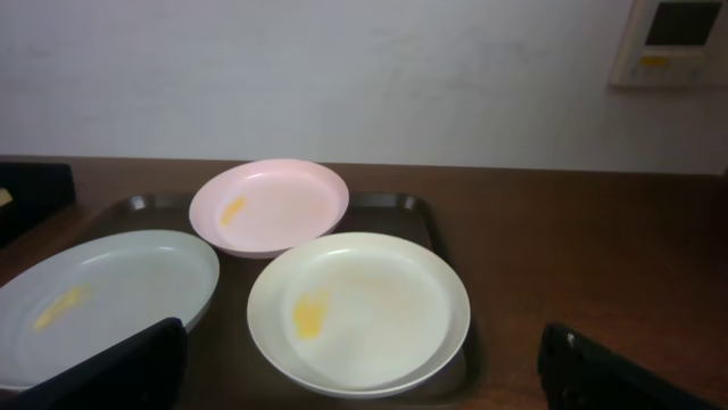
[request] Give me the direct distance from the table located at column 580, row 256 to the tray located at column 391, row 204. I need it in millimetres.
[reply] 230 mm.
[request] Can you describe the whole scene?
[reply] Three shallow dishes, one pink, one pale bluish-white and one cream, sit on or over a dark tray on a brown table, each with a yellowish mark on it. Behind them is a plain pale wall with a panel with a dark screen at the upper right. Two dark gripper fingers reach in from the bottom of the view.
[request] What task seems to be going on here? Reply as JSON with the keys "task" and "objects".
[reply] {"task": "possibly handling or clearing dishes with a gripper", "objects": ["dishes", "tray"]}
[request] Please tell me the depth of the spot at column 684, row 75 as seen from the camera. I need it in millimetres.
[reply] 532 mm.
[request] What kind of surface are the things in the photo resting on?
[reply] A dark brown tabletop
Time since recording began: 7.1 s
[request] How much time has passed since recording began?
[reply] 7.1 s have passed since recording began.
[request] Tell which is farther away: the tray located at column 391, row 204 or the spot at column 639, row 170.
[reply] The spot at column 639, row 170.
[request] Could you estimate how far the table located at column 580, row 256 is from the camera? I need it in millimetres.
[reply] 407 mm.
